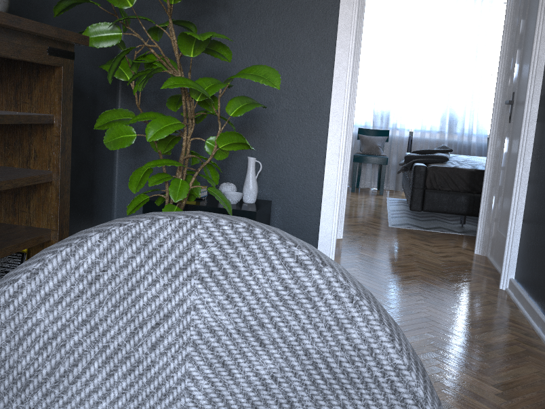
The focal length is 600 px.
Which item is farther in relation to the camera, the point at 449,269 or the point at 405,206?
the point at 405,206

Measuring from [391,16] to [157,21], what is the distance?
15.9 ft

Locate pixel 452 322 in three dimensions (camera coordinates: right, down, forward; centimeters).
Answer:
(85, 56, 288)

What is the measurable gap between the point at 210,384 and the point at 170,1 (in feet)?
7.48

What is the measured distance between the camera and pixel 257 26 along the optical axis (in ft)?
11.8

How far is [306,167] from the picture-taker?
12.0ft

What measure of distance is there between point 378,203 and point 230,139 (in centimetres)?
447

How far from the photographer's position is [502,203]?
4175 mm

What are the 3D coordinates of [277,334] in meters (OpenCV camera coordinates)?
(0.00, 0.13, 0.59)

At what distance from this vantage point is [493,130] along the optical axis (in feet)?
14.2

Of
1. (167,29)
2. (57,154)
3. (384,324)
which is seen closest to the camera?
(384,324)

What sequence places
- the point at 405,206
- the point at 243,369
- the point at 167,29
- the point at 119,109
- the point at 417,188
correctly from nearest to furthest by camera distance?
the point at 243,369 → the point at 119,109 → the point at 167,29 → the point at 417,188 → the point at 405,206

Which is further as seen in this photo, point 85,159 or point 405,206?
point 405,206

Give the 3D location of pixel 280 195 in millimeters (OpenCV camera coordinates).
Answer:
(52, -55, 3722)

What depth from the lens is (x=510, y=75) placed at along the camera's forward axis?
4209mm

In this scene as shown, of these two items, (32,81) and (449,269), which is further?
(449,269)

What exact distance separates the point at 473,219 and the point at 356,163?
1843 mm

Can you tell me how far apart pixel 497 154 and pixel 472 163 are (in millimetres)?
1173

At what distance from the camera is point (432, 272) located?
3.82 meters

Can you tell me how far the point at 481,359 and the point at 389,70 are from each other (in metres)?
5.94

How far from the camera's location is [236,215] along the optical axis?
10.6 feet

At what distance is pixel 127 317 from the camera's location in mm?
578

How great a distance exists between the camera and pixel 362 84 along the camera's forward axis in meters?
7.94
